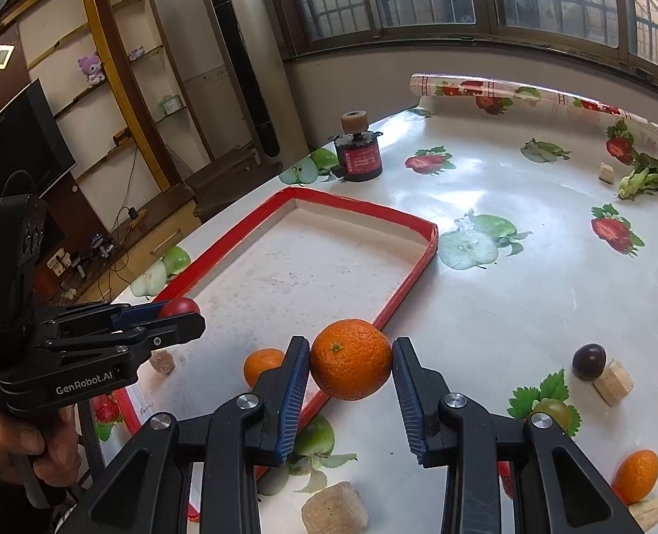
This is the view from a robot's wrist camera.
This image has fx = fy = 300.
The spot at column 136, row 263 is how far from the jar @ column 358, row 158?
around 1637mm

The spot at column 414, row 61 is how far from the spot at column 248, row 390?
around 1535mm

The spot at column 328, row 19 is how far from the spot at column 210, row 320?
around 2141mm

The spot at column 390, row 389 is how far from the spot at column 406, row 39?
around 1565mm

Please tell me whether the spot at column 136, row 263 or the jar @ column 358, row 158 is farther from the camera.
the spot at column 136, row 263

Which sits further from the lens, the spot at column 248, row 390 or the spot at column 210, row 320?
the spot at column 210, row 320

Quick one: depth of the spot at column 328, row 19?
around 1509mm

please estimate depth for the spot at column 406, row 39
around 1118mm

